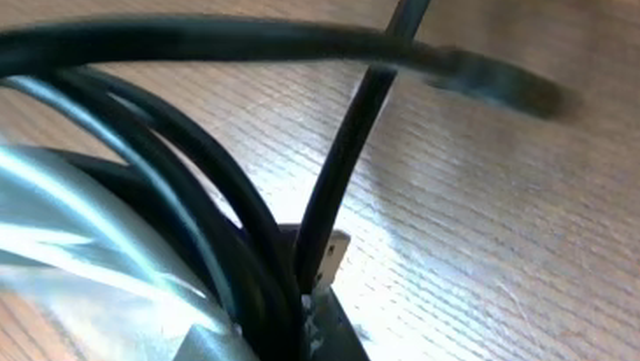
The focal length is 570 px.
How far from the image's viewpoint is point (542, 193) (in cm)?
20.9

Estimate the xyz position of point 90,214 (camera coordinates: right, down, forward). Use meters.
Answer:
(-0.033, 0.005, 0.080)

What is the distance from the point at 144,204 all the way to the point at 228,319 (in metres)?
0.021

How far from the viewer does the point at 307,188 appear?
0.238m

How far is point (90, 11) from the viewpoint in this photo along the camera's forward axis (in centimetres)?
27.0

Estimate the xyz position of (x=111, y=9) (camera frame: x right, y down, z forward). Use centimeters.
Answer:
(-10.3, -8.4, 26.5)

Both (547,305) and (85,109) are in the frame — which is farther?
(547,305)

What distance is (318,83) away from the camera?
0.232 meters

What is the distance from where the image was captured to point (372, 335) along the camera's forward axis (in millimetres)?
236

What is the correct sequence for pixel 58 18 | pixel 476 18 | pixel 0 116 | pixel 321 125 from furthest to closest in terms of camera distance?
pixel 0 116 → pixel 58 18 → pixel 321 125 → pixel 476 18

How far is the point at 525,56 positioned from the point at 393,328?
11.4 cm

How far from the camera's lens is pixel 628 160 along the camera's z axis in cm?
19.9

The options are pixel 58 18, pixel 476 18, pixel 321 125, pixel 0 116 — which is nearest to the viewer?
pixel 476 18

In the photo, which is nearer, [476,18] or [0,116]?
[476,18]

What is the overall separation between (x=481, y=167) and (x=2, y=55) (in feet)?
0.570

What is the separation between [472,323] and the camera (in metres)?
0.222

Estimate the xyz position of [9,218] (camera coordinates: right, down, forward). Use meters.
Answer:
(-0.048, 0.006, 0.083)

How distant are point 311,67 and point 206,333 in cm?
16.9

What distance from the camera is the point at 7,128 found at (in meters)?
0.298

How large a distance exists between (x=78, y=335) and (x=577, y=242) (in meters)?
0.240

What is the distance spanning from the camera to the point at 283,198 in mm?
243

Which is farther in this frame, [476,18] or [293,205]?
[293,205]

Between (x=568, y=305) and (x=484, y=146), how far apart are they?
0.202 ft
